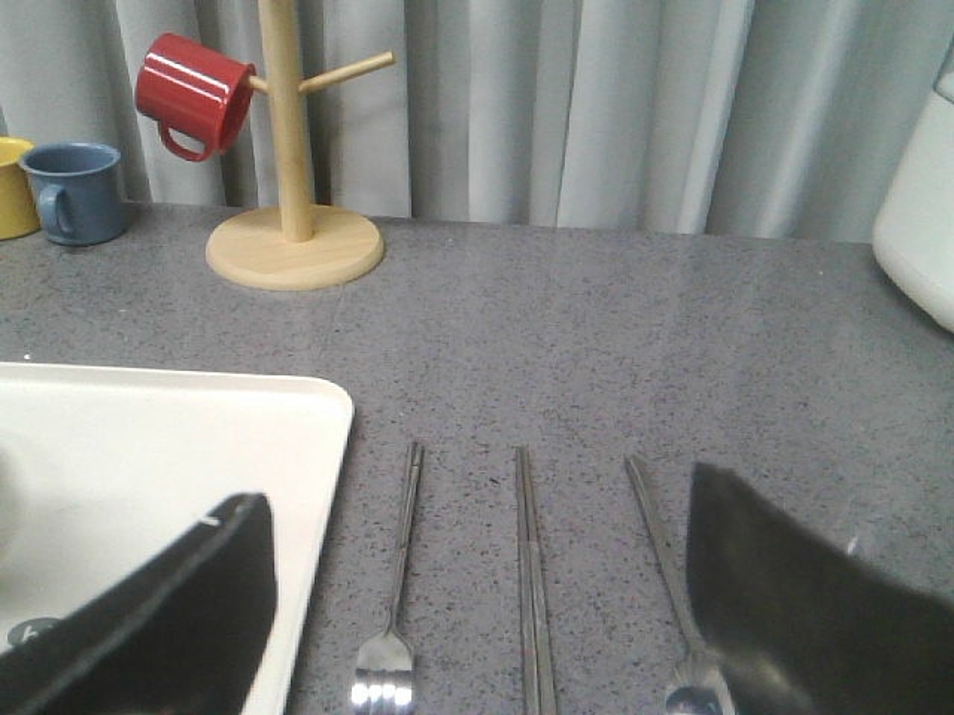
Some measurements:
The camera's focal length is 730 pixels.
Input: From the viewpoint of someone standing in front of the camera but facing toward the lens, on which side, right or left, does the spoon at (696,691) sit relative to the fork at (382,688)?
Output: left
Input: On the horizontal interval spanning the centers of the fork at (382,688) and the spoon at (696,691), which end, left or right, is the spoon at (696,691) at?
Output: right
